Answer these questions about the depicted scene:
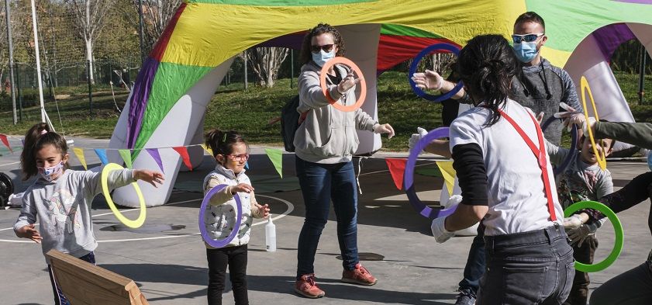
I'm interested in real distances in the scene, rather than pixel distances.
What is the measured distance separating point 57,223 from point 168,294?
1.77 meters

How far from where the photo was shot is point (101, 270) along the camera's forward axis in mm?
3016

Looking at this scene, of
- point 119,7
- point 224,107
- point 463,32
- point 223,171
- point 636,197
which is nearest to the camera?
point 636,197

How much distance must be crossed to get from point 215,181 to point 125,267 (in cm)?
250

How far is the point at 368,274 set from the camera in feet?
21.3

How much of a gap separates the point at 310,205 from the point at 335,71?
3.29 ft

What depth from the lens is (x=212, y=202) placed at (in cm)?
509

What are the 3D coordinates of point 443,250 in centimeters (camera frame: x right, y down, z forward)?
(109, 90, 765)

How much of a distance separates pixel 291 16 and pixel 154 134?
214 centimetres

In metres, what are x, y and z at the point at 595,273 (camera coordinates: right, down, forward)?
(2.18, 0.98, 6.68)

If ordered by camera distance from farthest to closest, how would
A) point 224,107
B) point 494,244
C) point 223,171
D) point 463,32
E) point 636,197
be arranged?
point 224,107 → point 463,32 → point 223,171 → point 636,197 → point 494,244

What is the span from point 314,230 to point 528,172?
308 cm

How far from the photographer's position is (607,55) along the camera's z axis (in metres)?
12.6

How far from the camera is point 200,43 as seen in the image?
388 inches

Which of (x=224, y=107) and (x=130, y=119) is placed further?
(x=224, y=107)

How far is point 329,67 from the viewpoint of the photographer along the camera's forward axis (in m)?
5.92

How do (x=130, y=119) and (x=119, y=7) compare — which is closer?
(x=130, y=119)

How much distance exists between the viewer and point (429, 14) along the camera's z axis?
9023mm

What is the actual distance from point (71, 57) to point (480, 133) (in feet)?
160

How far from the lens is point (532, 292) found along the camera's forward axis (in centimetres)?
310

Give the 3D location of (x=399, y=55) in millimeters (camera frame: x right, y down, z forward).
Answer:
(1330, -1750, 14938)

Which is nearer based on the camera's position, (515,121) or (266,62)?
(515,121)

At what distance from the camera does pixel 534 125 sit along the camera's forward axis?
10.8 feet
